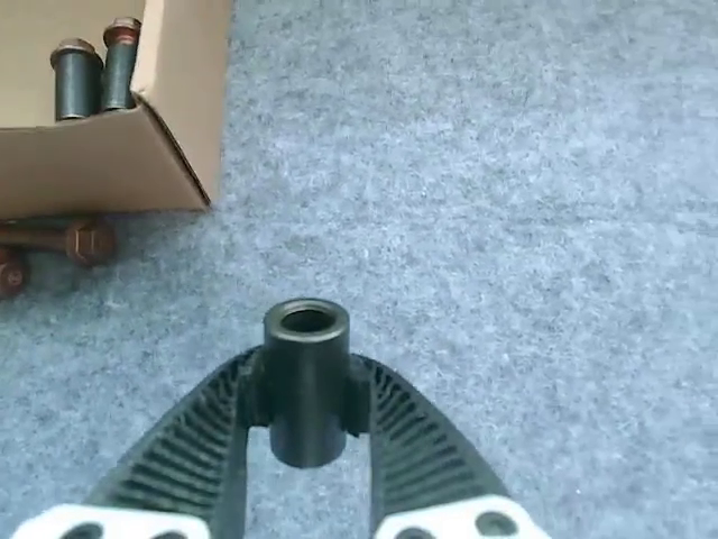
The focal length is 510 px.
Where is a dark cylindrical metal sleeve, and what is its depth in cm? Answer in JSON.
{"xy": [305, 353], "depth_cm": 10.5}
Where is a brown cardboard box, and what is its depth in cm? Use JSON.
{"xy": [143, 157], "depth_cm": 16.7}
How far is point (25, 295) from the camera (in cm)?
19.6
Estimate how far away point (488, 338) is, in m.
0.177
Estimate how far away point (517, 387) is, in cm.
17.0
